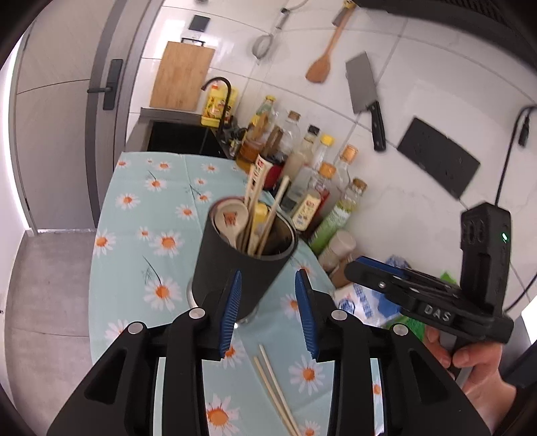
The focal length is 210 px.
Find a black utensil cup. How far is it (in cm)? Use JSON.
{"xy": [218, 258], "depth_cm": 20.4}
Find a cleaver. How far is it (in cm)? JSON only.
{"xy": [364, 99], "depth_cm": 39.9}
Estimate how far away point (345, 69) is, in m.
0.440
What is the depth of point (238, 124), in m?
1.015
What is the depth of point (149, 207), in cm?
40.1
